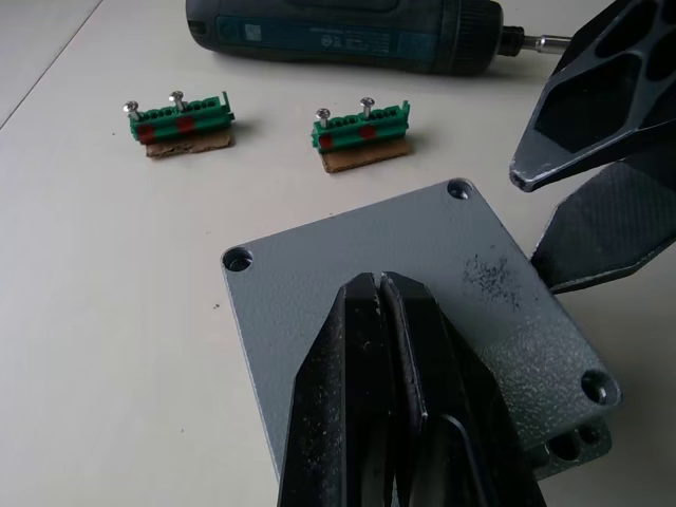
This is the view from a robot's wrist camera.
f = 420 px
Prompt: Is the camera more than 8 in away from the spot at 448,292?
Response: no

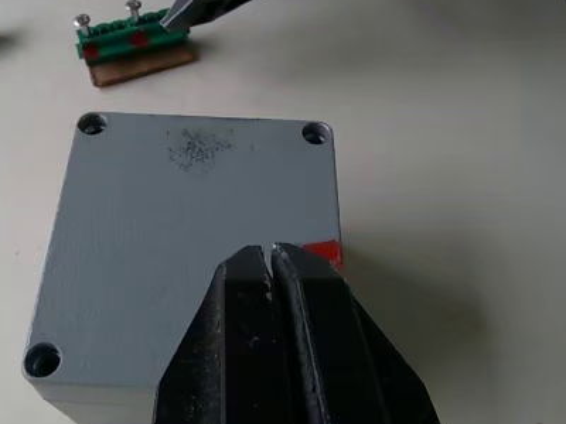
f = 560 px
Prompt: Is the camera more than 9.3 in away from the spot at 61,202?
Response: no

